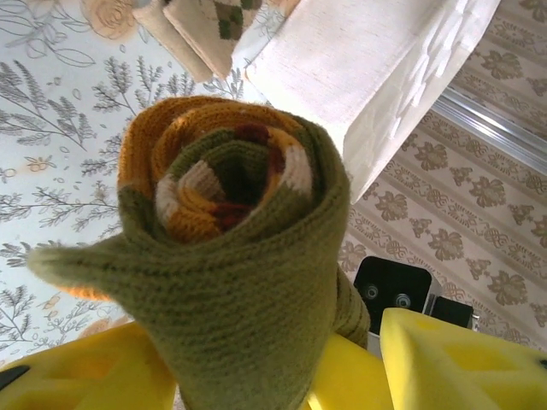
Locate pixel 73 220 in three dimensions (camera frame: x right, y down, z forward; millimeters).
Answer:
(-151, 11, 245)

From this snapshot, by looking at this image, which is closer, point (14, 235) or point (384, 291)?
point (384, 291)

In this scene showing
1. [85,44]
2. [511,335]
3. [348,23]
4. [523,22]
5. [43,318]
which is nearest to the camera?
[85,44]

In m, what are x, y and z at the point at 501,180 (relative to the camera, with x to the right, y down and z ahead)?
(0.467, -0.052, 0.685)

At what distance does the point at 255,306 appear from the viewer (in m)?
0.057

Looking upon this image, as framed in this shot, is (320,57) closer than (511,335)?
Yes

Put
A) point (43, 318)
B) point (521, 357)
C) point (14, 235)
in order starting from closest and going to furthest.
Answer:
1. point (521, 357)
2. point (14, 235)
3. point (43, 318)

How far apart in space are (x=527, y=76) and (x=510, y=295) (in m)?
0.399

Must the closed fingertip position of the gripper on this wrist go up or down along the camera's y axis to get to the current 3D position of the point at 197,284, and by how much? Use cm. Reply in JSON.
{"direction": "up", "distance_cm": 2.2}

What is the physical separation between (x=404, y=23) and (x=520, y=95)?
0.501 metres

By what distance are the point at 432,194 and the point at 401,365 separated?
701mm

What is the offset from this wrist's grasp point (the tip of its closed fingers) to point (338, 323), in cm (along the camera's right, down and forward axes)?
(1.6, 0.1, 0.5)

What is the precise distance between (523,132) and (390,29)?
0.588 meters

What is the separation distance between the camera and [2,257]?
216 mm

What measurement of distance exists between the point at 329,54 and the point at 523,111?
0.565 m

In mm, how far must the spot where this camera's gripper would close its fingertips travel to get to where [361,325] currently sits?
35

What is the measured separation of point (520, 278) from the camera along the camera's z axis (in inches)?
25.04

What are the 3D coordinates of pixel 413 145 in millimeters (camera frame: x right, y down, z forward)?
(306, -134, 741)

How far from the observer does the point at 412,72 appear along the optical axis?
402mm

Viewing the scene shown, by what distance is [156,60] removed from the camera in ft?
0.704

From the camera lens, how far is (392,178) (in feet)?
2.410

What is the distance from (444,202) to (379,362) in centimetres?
68.2

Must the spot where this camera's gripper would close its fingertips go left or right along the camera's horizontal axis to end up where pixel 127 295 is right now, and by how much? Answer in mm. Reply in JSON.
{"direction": "left", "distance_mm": 25}

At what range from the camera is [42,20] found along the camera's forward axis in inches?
6.00

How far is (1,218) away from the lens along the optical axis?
198 millimetres

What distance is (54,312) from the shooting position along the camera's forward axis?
295 millimetres

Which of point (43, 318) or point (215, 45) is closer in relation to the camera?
point (215, 45)
